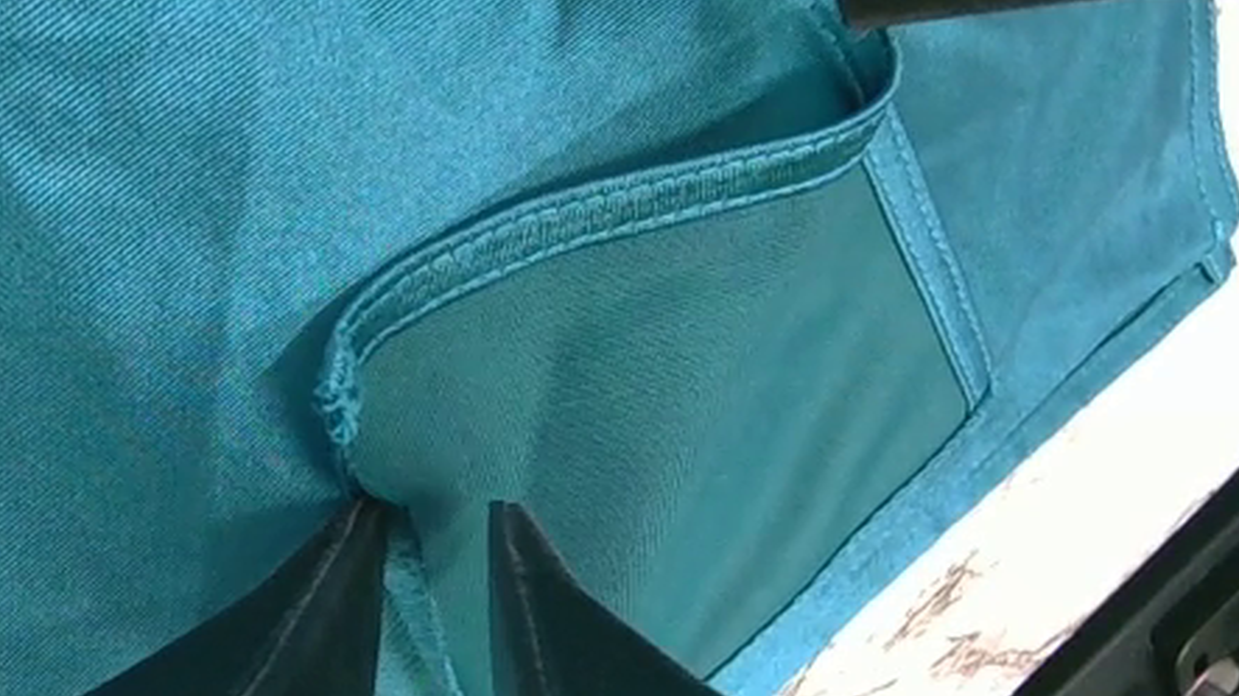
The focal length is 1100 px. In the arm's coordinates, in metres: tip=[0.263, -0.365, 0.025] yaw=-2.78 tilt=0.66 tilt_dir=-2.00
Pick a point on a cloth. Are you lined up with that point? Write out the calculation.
Cloth: at (132, 132)
Going straight down, the gripper lands at: (397, 506)
Error right in the picture ~ -0.030 m
Error up in the picture ~ 0.055 m
Picture right, in the arm's axes = (cos(yaw), sin(yaw)) = (cos(-2.78), sin(-2.78)) = (-0.935, -0.354)
Picture up, in the arm's axes = (-sin(yaw), cos(yaw)) = (0.354, -0.935)
Move = error right * picture right + error up * picture up = -0.030 * (-0.935, -0.354) + 0.055 * (0.354, -0.935) = (0.048, -0.041) m
Goal = tip + move = (0.263, -0.365) + (0.048, -0.041) = (0.311, -0.406) m
Distance to move = sqrt(0.048**2 + (-0.041)**2) = 0.063 m
Lined up (within 0.02 m)? 0.063 >= 0.02, so no
